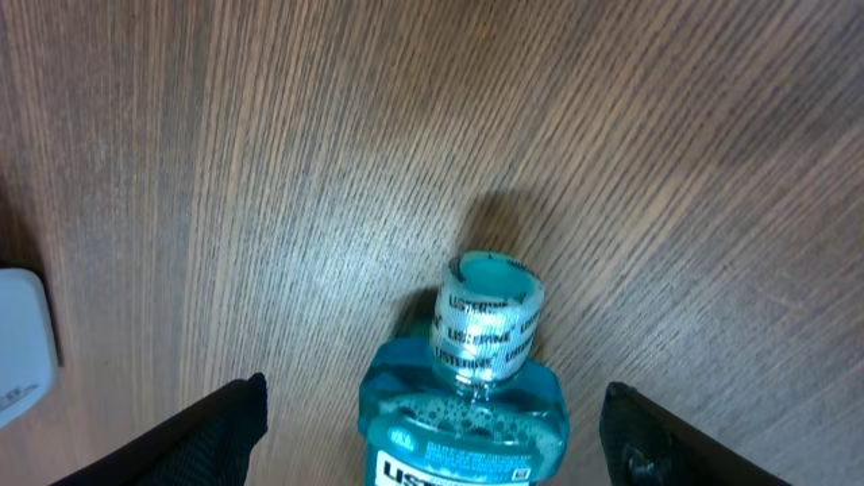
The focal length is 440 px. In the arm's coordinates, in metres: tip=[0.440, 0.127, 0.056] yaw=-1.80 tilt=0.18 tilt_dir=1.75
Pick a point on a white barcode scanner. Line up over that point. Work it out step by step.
White barcode scanner: pixel (29, 351)
Where the gripper would land: (448, 304)
Error right in the image: about -0.194 m
Error up in the image: about -0.063 m
Image right, in the arm's axes = (cos(yaw), sin(yaw)) = (cos(-1.80), sin(-1.80)) = (-0.227, -0.974)
Image up, in the arm's axes = (-sin(yaw), cos(yaw)) = (0.974, -0.227)
Move = error right * image right + error up * image up = -0.194 * (-0.227, -0.974) + (-0.063) * (0.974, -0.227) = (-0.017, 0.203) m
Target = tip + move = (0.440, 0.127) + (-0.017, 0.203) = (0.423, 0.330) m
Distance to move = sqrt((-0.017)^2 + 0.203^2) = 0.204 m
Lined up before moving (within 0.02 m)? 0.204 >= 0.02, so no
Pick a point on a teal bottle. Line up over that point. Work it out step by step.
Teal bottle: pixel (463, 420)
Where the gripper would land: (448, 304)
Error right in the image: about 0.007 m
Error up in the image: about -0.042 m
Image right, in the arm's axes = (cos(yaw), sin(yaw)) = (cos(-1.80), sin(-1.80)) = (-0.227, -0.974)
Image up, in the arm's axes = (-sin(yaw), cos(yaw)) = (0.974, -0.227)
Move = error right * image right + error up * image up = 0.007 * (-0.227, -0.974) + (-0.042) * (0.974, -0.227) = (-0.042, 0.003) m
Target = tip + move = (0.440, 0.127) + (-0.042, 0.003) = (0.398, 0.130) m
Distance to move = sqrt((-0.042)^2 + 0.003^2) = 0.042 m
Lined up before moving (within 0.02 m)? 0.042 >= 0.02, so no
